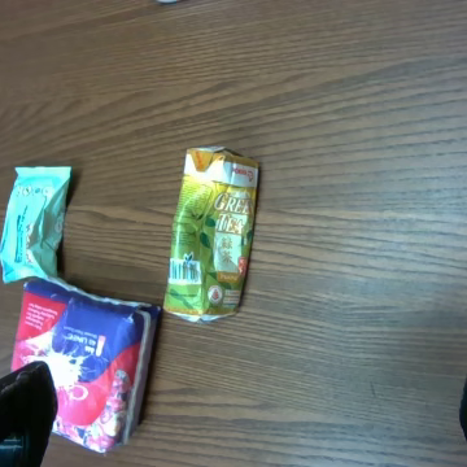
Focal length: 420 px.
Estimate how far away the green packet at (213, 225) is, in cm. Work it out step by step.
Real size ≈ 13.4 cm
Edge pixels: (202, 320), (222, 148)
Size in pixels = √((222 - 202)² + (320 - 148)²) = 173 px
Depth = focal length × real size / size in pixels = 420 × 13.4 / 173 = 32.5 cm
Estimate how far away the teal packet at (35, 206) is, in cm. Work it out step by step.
Real size ≈ 11.9 cm
Edge pixels: (25, 277), (41, 168)
Size in pixels = √((41 - 25)² + (277 - 168)²) = 110 px
Depth = focal length × real size / size in pixels = 420 × 11.9 / 110 = 45.4 cm
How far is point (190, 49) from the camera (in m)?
0.413
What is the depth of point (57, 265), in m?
0.455
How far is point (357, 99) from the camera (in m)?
0.345
